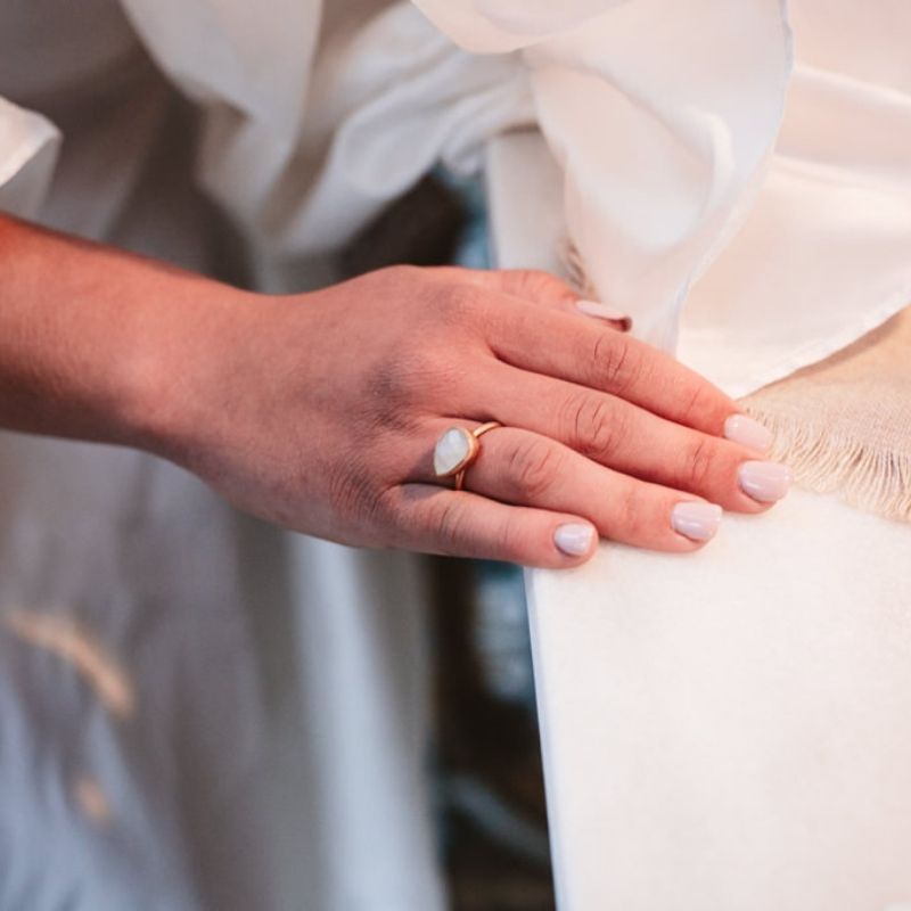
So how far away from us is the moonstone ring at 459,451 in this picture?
45.7 centimetres

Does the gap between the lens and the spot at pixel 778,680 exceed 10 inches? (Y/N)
Y

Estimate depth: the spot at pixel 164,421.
51.9 centimetres

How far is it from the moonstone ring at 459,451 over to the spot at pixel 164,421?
10.7 centimetres

